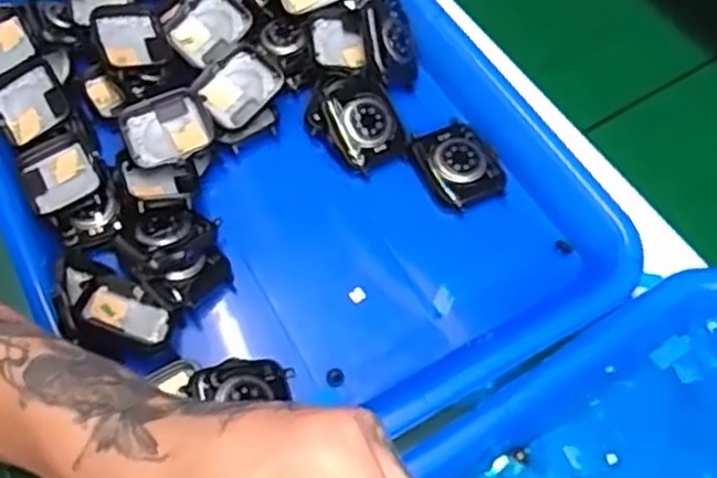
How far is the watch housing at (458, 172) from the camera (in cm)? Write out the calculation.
Edges: (442, 128), (478, 204)
True size ~ 4.2 cm
Size in the image = sqrt((478 - 442)**2 + (204 - 128)**2) = 84 px
Focal length ~ 790 px
Depth = focal length * true size / size in the image = 790 * 4.2 / 84 = 39.5 cm
